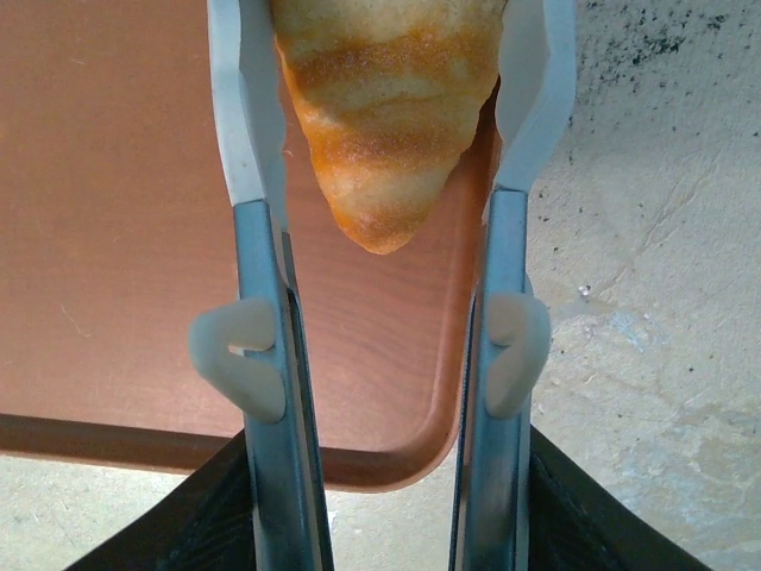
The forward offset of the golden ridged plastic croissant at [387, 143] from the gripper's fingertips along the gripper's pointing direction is 6cm.
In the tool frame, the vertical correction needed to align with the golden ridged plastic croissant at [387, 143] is 5cm up.
